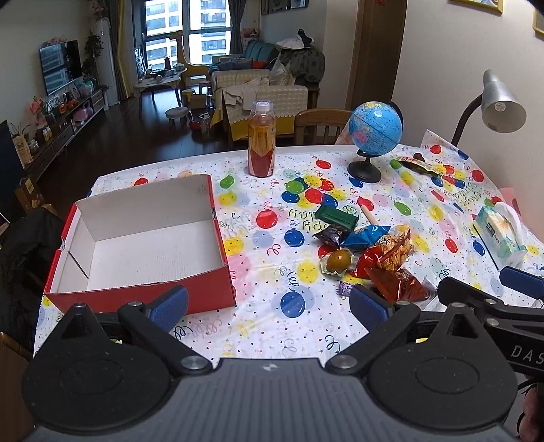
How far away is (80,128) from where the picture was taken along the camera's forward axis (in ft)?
8.456

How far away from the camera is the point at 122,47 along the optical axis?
3124 mm

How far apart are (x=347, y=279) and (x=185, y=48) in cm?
507.0

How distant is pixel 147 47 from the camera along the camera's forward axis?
352.6 centimetres

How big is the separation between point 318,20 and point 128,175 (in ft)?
6.970

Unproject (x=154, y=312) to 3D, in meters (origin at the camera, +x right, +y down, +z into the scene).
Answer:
(-0.049, 0.037, 0.098)

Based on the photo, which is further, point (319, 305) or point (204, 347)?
point (319, 305)

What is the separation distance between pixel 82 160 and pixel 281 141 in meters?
2.173

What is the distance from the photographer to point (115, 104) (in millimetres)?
3618

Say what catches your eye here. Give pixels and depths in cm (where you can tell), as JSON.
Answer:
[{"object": "desk lamp", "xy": [500, 105]}, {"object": "empty red box", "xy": [143, 238], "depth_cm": 46.8}, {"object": "tissue box", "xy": [500, 235]}, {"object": "blue globe", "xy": [374, 131], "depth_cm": 52.3}, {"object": "dark wrapper", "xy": [330, 235], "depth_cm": 45.0}, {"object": "green packet", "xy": [337, 217], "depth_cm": 51.5}]

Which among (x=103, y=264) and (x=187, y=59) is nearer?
(x=103, y=264)

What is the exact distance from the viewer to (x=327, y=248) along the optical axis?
46.6cm

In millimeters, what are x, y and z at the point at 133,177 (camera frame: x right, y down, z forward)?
(-377, -137, 626)

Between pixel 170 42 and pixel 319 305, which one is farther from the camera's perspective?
pixel 170 42

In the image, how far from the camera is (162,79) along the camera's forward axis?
9.370 ft

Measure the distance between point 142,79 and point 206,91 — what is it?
3.538 ft

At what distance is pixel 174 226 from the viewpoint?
492mm

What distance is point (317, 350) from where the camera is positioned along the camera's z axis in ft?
1.078
